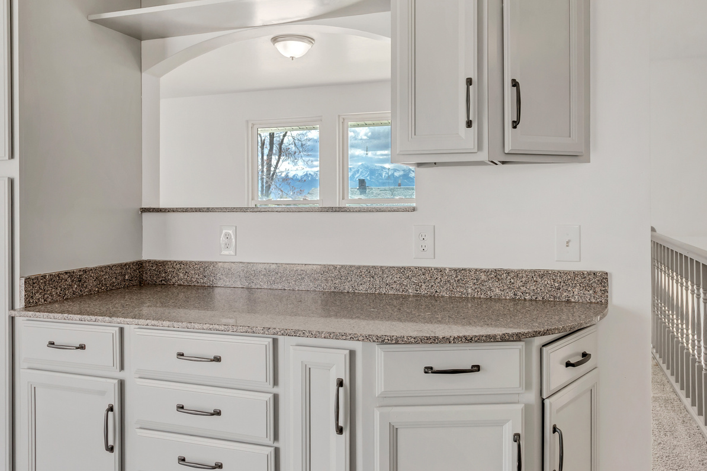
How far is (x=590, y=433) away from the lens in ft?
6.57

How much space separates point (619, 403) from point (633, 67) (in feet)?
3.68

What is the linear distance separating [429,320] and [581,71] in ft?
3.15

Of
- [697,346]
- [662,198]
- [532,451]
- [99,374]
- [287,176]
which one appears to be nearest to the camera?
[532,451]

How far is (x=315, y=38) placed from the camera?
4.40 meters

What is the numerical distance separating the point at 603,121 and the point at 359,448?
1314 mm

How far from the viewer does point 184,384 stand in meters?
1.92

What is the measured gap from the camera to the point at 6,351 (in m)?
2.19

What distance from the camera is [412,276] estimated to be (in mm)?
2304

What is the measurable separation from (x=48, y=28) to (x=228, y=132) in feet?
15.4

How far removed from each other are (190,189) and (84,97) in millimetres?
4814

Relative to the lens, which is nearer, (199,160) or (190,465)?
(190,465)

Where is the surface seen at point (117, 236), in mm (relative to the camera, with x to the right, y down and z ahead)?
(-1007, -1, 2634)

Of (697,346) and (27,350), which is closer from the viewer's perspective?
(27,350)

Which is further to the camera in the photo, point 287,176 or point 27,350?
point 287,176

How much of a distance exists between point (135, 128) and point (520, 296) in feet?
5.89

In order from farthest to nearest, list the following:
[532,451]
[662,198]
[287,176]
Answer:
[287,176] → [662,198] → [532,451]

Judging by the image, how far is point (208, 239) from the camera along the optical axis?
2666 mm

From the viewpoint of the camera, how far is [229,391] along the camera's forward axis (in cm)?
187

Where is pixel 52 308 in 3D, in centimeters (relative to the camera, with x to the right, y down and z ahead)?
(-105, 25, 216)

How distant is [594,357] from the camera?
2.03 m

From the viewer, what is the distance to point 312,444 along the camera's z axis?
5.87ft

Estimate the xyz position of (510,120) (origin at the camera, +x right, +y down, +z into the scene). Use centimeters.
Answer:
(49, -36, 189)
